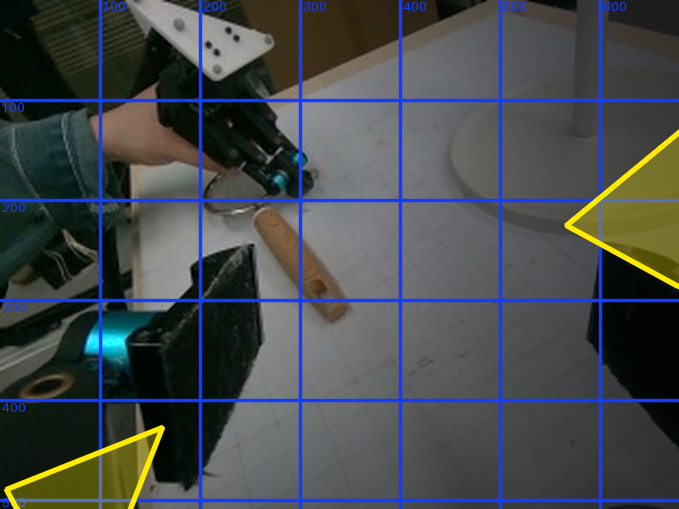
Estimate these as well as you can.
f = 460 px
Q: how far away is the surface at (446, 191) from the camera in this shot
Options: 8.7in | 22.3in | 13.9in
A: 13.9in
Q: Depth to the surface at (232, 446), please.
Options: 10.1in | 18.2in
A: 10.1in
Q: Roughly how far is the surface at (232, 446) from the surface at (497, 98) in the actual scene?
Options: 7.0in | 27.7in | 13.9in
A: 13.9in
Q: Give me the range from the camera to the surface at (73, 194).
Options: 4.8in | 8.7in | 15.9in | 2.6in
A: 15.9in
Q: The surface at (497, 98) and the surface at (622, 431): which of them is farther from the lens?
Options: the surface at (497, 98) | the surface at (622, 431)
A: the surface at (497, 98)
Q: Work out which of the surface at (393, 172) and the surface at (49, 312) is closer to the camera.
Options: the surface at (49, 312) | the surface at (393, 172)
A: the surface at (393, 172)
